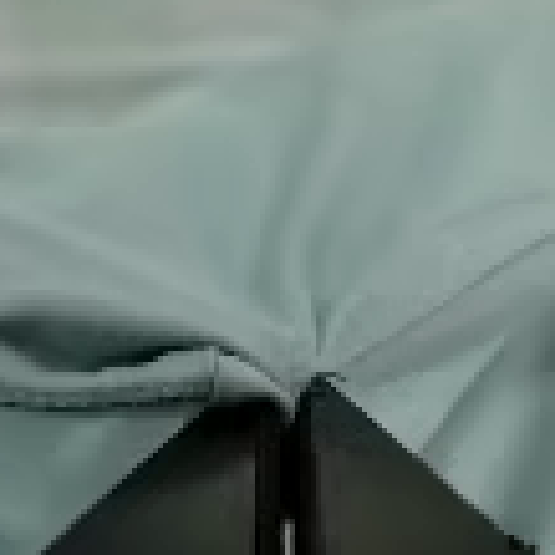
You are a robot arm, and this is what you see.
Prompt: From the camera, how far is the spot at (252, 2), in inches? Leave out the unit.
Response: 11.6

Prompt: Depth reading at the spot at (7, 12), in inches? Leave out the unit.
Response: 10.7

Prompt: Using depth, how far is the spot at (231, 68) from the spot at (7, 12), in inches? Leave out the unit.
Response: 2.1

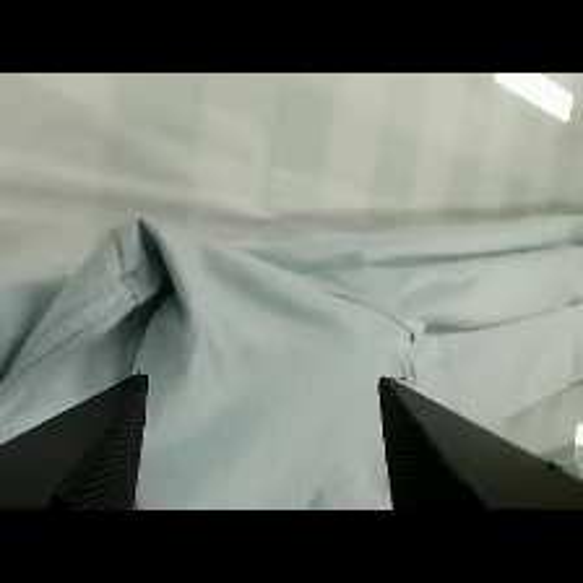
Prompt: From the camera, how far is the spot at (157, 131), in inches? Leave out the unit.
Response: 9.3

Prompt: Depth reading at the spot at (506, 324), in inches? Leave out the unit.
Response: 18.5

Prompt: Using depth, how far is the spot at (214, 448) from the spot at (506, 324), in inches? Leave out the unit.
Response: 11.0

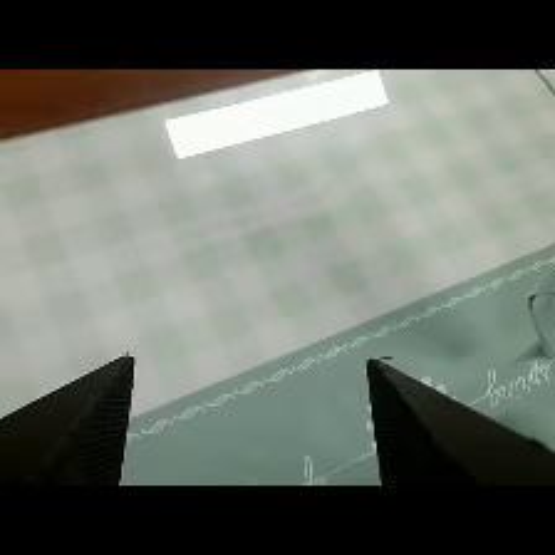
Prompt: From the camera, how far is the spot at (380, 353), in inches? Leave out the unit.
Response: 26.6

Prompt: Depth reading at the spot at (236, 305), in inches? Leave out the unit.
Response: 26.4

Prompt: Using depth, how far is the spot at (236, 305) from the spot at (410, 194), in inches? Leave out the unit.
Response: 11.4

